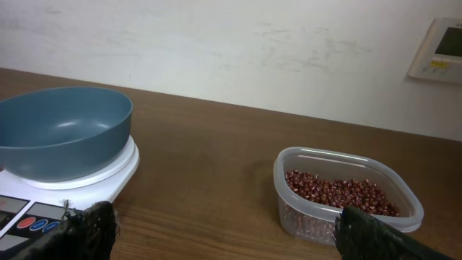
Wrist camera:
**what move, relative to the hand itself, reaches the red round button located at column 27, row 221
I need it in mm.**
215 mm to the left / 121 mm down / 111 mm forward

**What is the lateral distance, with direction, from the gripper tips to the scale located at column 31, row 198, in mm?**
231 mm to the left

**Give me the depth of the scale located at column 31, row 198. I need it in mm.**
269 mm

**After going 100 mm forward, am I still short of the bowl located at column 65, row 129? Write 1 for yes and 0 for no.**
1

**Estimate how far the bowl located at column 65, row 129 sits to the left or right of the gripper tips. I need it in mm.**
253 mm to the left

